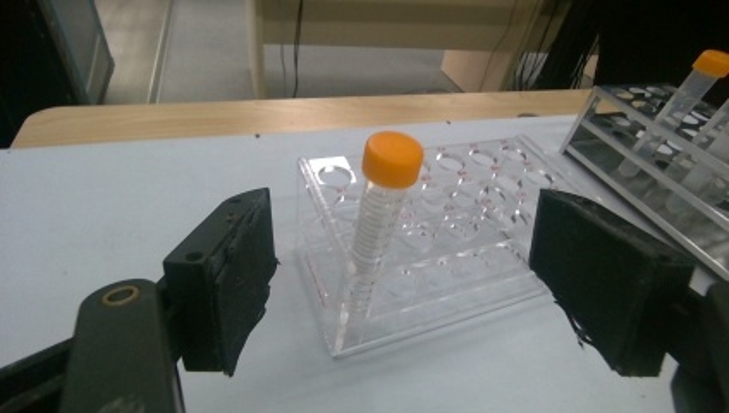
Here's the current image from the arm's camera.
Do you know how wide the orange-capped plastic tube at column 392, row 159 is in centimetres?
2 centimeters
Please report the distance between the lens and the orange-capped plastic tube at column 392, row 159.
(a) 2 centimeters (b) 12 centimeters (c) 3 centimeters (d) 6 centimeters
(b)
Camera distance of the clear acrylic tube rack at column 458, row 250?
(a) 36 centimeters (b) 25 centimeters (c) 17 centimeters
(c)
